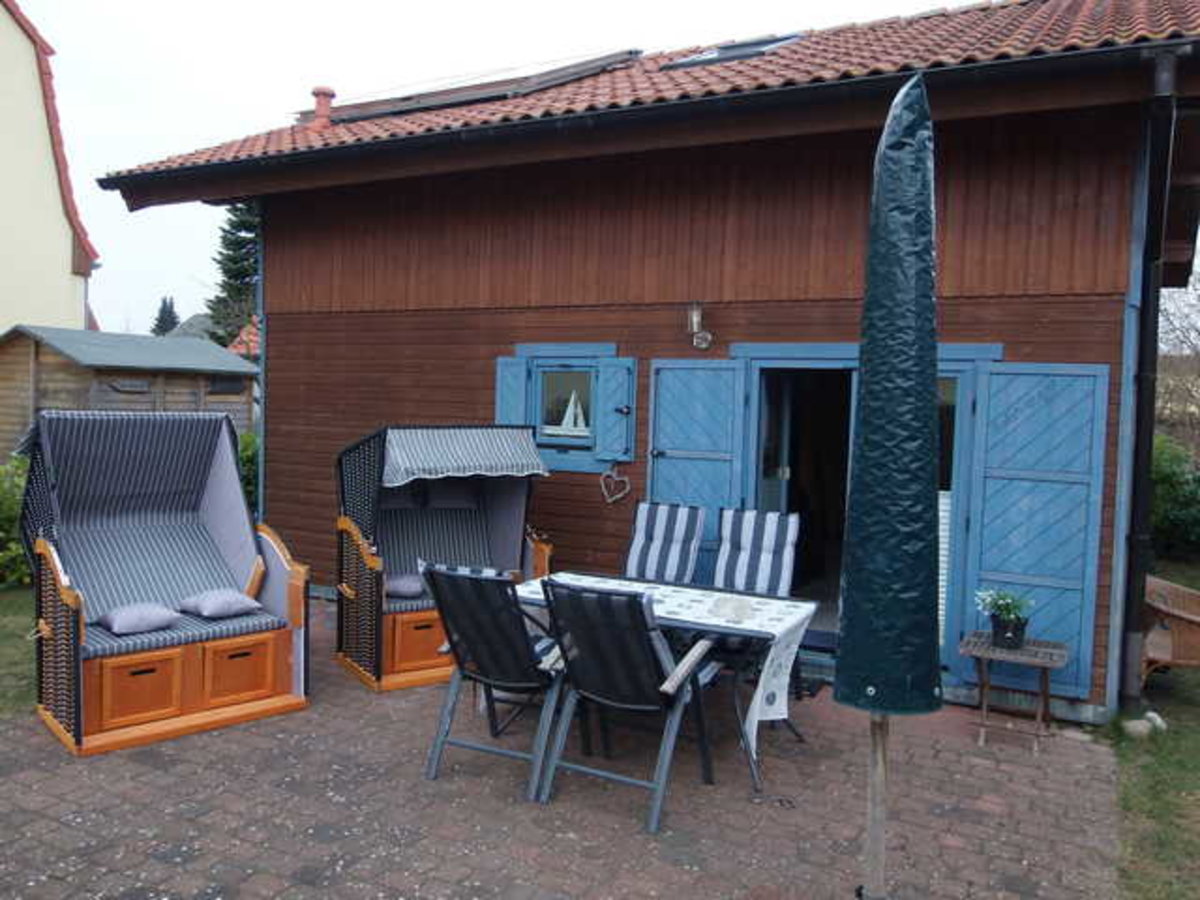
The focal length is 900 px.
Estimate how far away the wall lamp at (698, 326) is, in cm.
614.6
